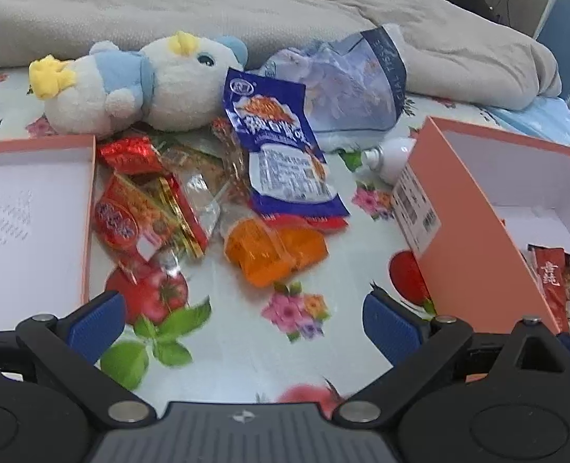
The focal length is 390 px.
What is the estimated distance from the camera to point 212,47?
1.340ft

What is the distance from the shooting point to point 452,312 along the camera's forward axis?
0.329m

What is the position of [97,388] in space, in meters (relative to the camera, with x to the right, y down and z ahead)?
(-0.034, 0.030, 0.064)

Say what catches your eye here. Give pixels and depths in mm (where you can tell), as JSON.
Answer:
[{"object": "clear plastic bag", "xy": [351, 85]}, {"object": "small white bottle", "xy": [390, 158], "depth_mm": 431}, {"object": "shallow pink lid", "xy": [87, 211]}, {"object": "blue packet", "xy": [283, 148], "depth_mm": 400}, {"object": "orange packet", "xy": [272, 250], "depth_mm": 334}, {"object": "pink box", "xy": [471, 242], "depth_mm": 305}]

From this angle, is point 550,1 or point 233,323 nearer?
point 233,323

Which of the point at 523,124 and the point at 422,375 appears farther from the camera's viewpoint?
the point at 523,124

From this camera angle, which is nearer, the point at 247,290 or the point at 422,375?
the point at 422,375

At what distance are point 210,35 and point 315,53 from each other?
0.151m

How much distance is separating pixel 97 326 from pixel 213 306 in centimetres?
20.4

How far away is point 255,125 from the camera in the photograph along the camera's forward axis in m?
0.393

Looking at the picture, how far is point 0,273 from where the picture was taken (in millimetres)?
267

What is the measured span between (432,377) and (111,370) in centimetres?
24.4

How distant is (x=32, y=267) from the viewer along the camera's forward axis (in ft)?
0.923

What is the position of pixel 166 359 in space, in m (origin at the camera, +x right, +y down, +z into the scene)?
(-0.085, 0.095, 0.268)

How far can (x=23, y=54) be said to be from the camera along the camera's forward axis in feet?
1.464

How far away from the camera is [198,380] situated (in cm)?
26.4

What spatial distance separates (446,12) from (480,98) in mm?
311

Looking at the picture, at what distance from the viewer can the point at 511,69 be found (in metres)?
0.706
